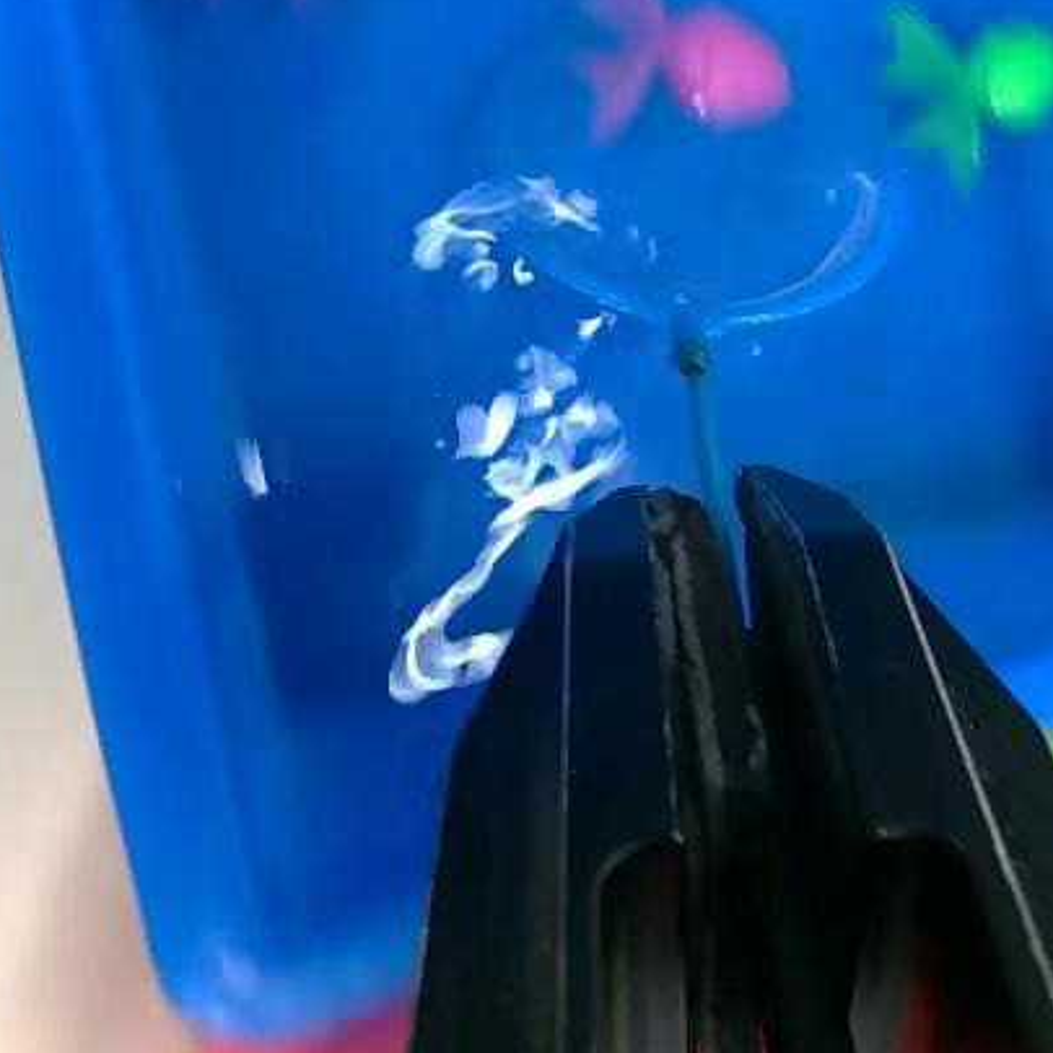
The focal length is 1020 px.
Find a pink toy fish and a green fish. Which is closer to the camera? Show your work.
Pink toy fish: pixel (722, 63), depth: about 17.2 cm
Green fish: pixel (1010, 81), depth: about 19.7 cm
Depths: 17.2 < 19.7
Closer to the camera: pink toy fish
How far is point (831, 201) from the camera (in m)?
0.181
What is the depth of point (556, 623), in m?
0.069
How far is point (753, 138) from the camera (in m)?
0.175
